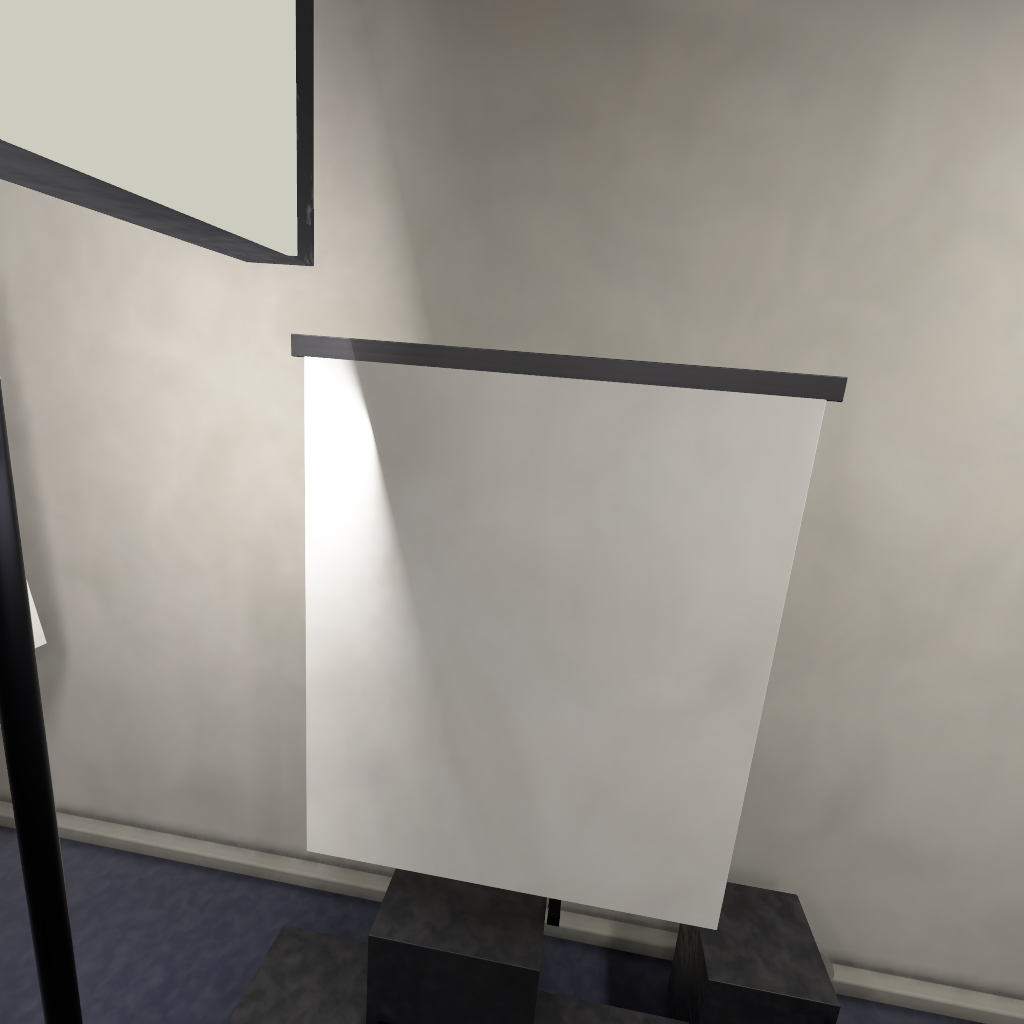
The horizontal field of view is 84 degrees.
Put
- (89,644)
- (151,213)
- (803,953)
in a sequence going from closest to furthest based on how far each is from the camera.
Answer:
(151,213) → (803,953) → (89,644)

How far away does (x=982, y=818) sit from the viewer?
1.643 m

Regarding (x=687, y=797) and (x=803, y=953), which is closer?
(x=687, y=797)

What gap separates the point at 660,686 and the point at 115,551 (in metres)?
1.767

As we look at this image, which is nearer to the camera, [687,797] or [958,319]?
[687,797]

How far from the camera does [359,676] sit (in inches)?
45.91

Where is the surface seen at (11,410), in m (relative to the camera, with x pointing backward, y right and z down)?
(-1.797, -1.576, -0.320)

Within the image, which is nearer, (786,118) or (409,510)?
(409,510)

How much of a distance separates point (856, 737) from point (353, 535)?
5.021 feet

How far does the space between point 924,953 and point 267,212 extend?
2624 mm

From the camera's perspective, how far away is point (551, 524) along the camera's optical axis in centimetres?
103.7

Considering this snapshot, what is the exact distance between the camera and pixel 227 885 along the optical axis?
6.430ft

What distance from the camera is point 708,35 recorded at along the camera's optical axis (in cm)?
131.8

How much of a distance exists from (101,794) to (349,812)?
148.9 cm

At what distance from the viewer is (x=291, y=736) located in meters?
1.923

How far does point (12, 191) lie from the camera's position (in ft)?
5.373

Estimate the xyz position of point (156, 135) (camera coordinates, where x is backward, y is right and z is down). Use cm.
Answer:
(-66.5, -41.4, -43.9)

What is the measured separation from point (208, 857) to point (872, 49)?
9.897 feet

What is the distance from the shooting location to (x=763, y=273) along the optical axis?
1.411 metres

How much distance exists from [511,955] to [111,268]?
2.094 meters

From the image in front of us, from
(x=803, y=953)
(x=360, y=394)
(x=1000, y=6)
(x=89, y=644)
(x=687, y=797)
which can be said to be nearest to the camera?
(x=360, y=394)

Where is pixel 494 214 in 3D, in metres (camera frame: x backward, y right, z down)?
(-1.469, -0.045, -0.766)

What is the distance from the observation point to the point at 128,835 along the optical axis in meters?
2.054
